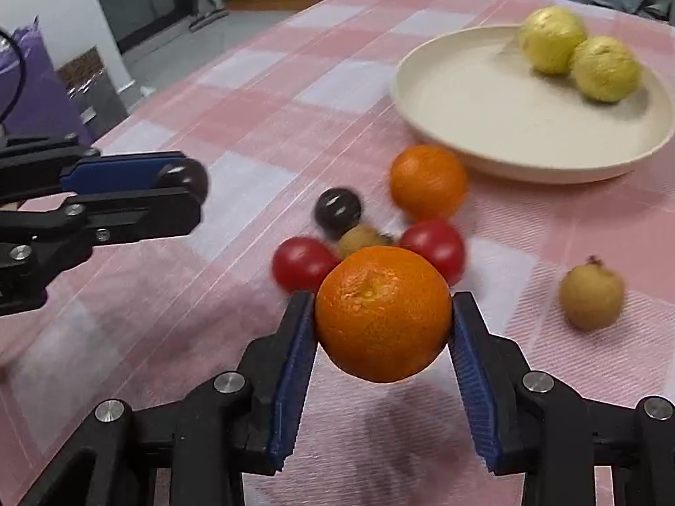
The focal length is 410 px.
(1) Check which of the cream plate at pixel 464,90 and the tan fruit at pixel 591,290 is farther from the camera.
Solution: cream plate
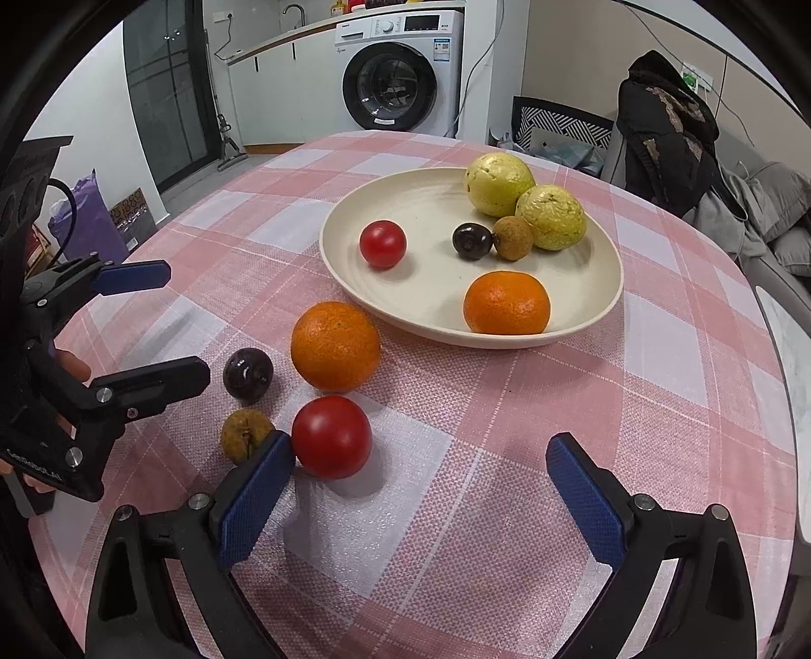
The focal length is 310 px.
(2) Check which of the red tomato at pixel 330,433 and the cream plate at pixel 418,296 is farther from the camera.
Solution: cream plate
